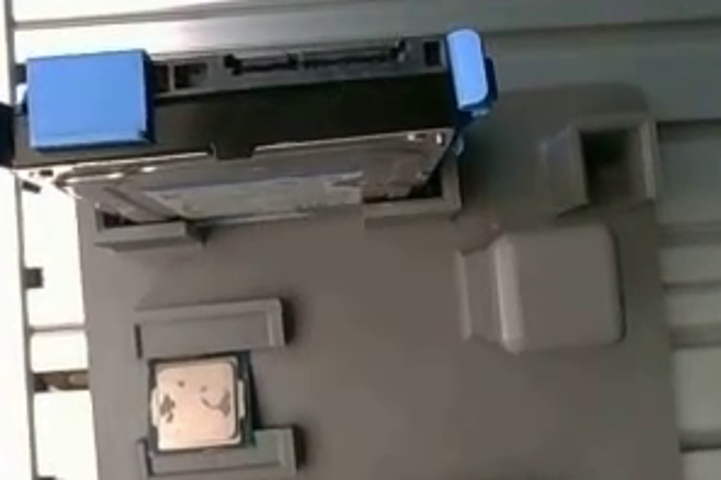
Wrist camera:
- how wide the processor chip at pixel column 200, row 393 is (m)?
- approx. 0.033 m
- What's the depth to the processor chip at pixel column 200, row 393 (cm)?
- approx. 35.0 cm
